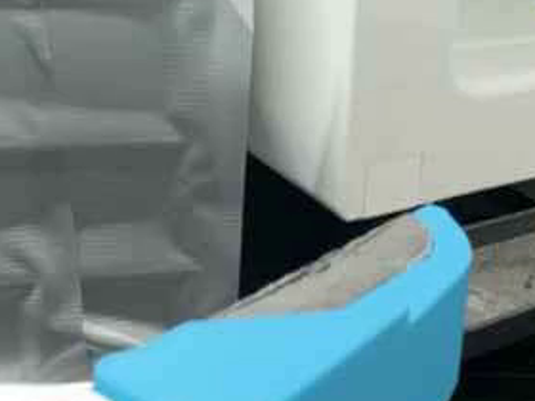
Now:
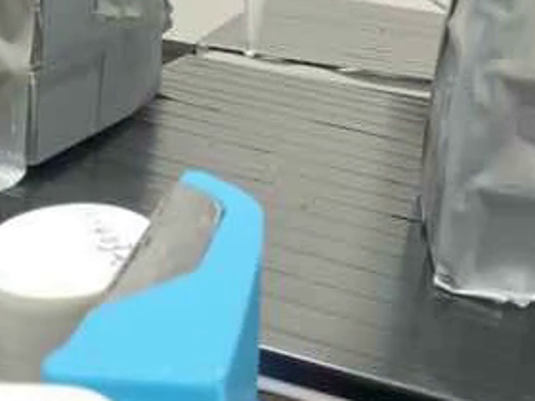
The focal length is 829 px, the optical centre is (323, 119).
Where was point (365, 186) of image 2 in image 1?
out of view
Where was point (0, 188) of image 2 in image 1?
out of view
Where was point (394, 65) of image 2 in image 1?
hidden
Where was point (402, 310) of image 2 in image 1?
out of view
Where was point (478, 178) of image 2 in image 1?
out of view
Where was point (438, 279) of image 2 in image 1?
out of view
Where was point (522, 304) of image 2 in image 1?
out of view
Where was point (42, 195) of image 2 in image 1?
out of view
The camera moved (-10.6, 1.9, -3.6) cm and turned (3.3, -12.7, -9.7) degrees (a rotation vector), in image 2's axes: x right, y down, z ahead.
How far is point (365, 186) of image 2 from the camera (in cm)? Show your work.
In image 1: out of view, so can't triangulate
Depth by eye ≈ 33.2 cm
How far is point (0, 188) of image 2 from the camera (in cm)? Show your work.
In image 1: out of view, so can't triangulate
Depth by eye ≈ 29.2 cm
